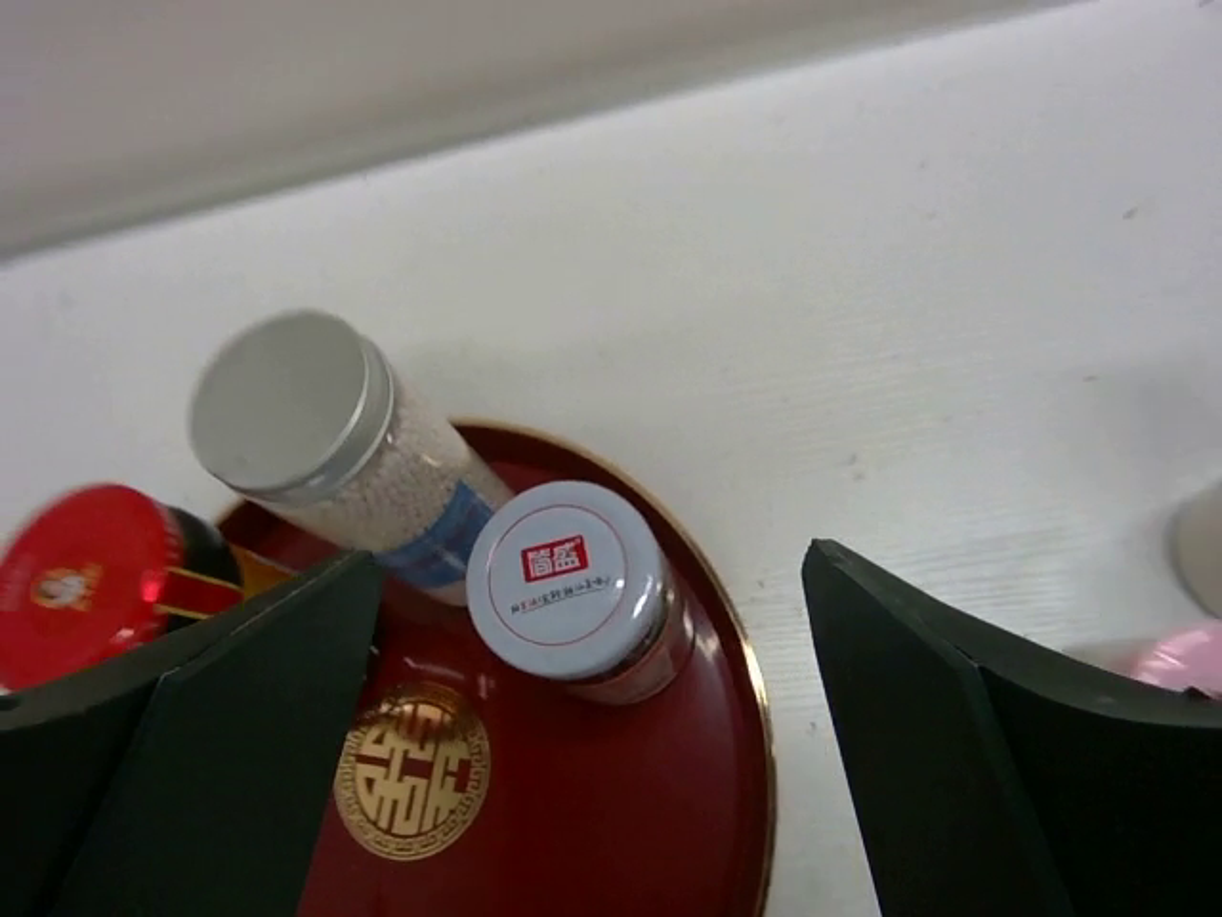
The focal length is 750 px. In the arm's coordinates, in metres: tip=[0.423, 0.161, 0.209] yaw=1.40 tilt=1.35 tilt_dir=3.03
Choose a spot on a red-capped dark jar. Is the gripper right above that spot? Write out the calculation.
Red-capped dark jar: pixel (107, 568)
Where the gripper would land: (709, 702)
Offset right in the picture ≈ -0.157 m
Offset up in the picture ≈ 0.023 m
Picture right, in the arm's axes = (cos(yaw), sin(yaw)) = (cos(1.40), sin(1.40)) = (0.170, 0.985)
Picture up, in the arm's axes = (-sin(yaw), cos(yaw)) = (-0.985, 0.170)
Move = offset right * picture right + offset up * picture up = -0.157 * (0.170, 0.985) + 0.023 * (-0.985, 0.170) = (-0.049, -0.151) m
Target = tip + move = (0.423, 0.161) + (-0.049, -0.151) = (0.374, 0.010) m
Length of the move = sqrt((-0.049)^2 + (-0.151)^2) = 0.159 m
Lined up (within 0.02 m)? 0.159 >= 0.02, so no
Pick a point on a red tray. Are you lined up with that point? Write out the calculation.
Red tray: pixel (493, 793)
Where the gripper would land: (709, 702)
Offset right in the picture ≈ -0.090 m
Offset up in the picture ≈ -0.032 m
Picture right, in the arm's axes = (cos(yaw), sin(yaw)) = (cos(1.40), sin(1.40)) = (0.170, 0.985)
Picture up, in the arm's axes = (-sin(yaw), cos(yaw)) = (-0.985, 0.170)
Move = offset right * picture right + offset up * picture up = -0.090 * (0.170, 0.985) + (-0.032) * (-0.985, 0.170) = (0.016, -0.094) m
Target = tip + move = (0.423, 0.161) + (0.016, -0.094) = (0.439, 0.067) m
Length of the move = sqrt(0.016^2 + (-0.094)^2) = 0.095 m
Lined up (within 0.02 m)? 0.095 >= 0.02, so no
